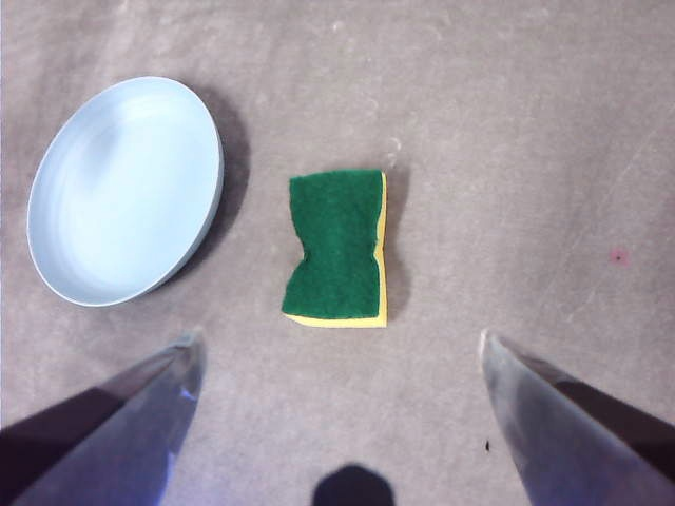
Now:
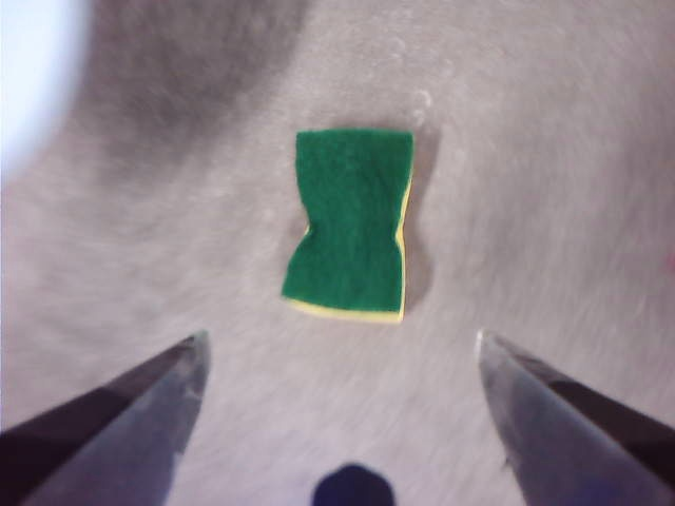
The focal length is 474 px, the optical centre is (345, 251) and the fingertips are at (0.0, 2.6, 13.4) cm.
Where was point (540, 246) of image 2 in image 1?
[499, 253]
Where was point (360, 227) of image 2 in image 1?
[342, 248]
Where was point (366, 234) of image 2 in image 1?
[347, 254]
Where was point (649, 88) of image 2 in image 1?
[580, 117]
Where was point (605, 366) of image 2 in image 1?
[566, 351]
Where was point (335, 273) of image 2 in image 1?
[324, 288]
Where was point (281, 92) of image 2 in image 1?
[280, 150]
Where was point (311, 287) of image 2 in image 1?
[305, 301]
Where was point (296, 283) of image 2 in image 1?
[293, 299]
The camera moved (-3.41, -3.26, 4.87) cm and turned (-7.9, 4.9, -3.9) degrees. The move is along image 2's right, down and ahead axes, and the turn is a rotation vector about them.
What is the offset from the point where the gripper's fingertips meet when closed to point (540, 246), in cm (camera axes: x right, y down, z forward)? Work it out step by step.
Match in image 1: (499, 253)
Lens distortion: small
Without the rotation = (499, 253) rotated by (7.9, -4.9, 3.9) degrees = (458, 197)
Disparity in x = 458 - 540 = -82 px
Pixels from centre = 458 - 345 = 113 px
Depth = (focal length * move right - pixels from centre * move ahead) / disparity = (474 * (-3.41) - 113 * 4.87) / (-82) = (-1616.34 - 550.31) / (-82) = -2166.65 / (-82) = 26.4 cm
Right of the camera = (x - centre x) * depth / focal length = (540 - 345) * 26.4 / 474 = 10.9 cm
Down from the camera = (y - centre y) * depth / focal length = (246 - 251) * 26.4 / 474 = -0.3 cm
Offset = (right, down, depth) - fingertips = (10.9, -0.3, 26.4) - (0.0, 2.6, 13.4) = (10.9, -2.9, 13.0) cm
Between the fingers? no
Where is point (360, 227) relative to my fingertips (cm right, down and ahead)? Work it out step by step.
Match in image 1: (342, 248)
Lens distortion: small
Without the rotation = (342, 248) rotated by (7.9, -4.9, 3.9) degrees = (304, 180)
Disparity in x = 304 - 360 = -56 px
Pixels from centre = 304 - 345 = -41 px
Depth = (focal length * move right - pixels from centre * move ahead) / disparity = (474 * (-3.41) - (-41) * 4.87) / (-56) = (-1616.34 - (-199.67)) / (-56) = -1416.67 / (-56) = 25.3 cm
Right of the camera = (x - centre x) * depth / focal length = (360 - 345) * 25.3 / 474 = 0.8 cm
Down from the camera = (y - centre y) * depth / focal length = (227 - 251) * 25.3 / 474 = -1.3 cm
Offset = (right, down, depth) - fingertips = (0.8, -1.3, 25.3) - (0.0, 2.6, 13.4) = (0.8, -3.9, 11.9) cm
Between the fingers? no
